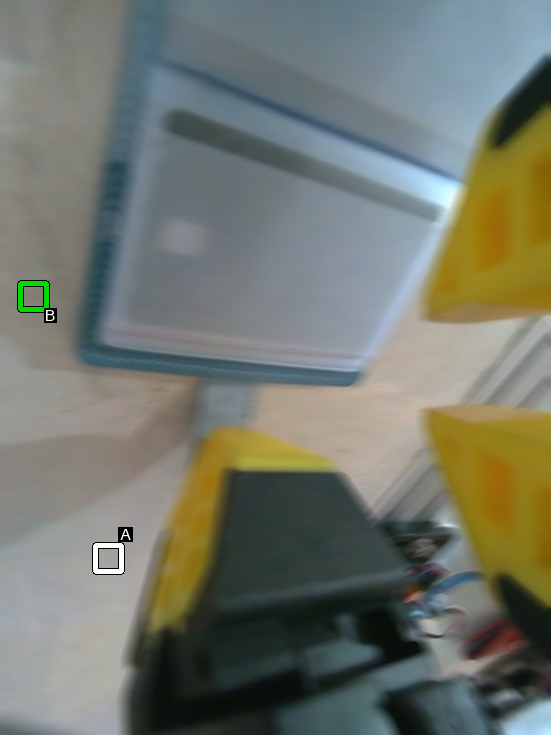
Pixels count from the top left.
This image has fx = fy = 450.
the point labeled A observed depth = 202 mm
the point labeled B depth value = 119 mm
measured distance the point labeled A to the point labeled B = 133 mm
